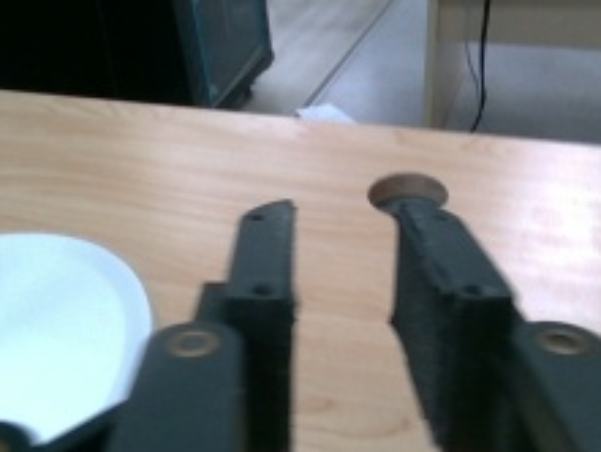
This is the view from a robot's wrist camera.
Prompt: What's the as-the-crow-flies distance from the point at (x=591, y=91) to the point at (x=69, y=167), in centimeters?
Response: approx. 192 centimeters

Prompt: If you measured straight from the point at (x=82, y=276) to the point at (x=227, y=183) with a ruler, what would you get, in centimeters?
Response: approx. 12 centimeters

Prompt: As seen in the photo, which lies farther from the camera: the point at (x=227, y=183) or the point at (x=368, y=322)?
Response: the point at (x=227, y=183)

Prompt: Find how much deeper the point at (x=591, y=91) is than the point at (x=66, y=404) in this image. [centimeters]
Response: approx. 168 centimeters

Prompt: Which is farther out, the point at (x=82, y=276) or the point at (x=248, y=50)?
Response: the point at (x=248, y=50)

